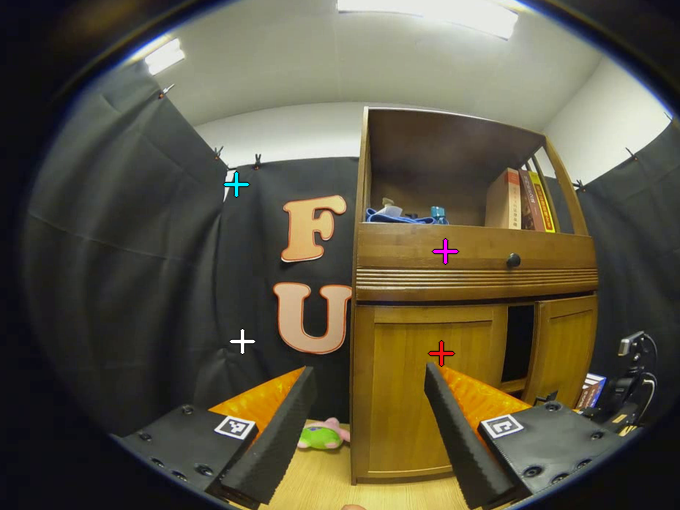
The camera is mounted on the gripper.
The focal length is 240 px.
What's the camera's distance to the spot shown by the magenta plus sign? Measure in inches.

From the viewpoint of this photo, the spot shown by the magenta plus sign is 14.3 inches away.

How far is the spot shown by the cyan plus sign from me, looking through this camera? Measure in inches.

Seen from the camera, the spot shown by the cyan plus sign lies at a depth of 43.7 inches.

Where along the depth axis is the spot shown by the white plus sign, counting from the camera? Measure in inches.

In this image, the depth of the spot shown by the white plus sign is roughly 33.9 inches.

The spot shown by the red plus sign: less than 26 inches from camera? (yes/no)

Yes

